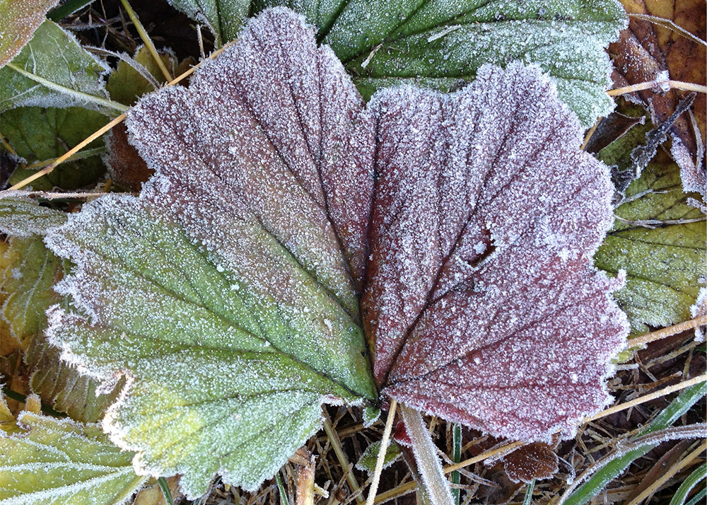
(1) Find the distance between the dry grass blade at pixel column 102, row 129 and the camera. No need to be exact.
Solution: 128 mm
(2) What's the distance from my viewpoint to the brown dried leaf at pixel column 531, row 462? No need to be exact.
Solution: 130 mm
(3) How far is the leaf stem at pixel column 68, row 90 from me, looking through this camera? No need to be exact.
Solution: 130 mm
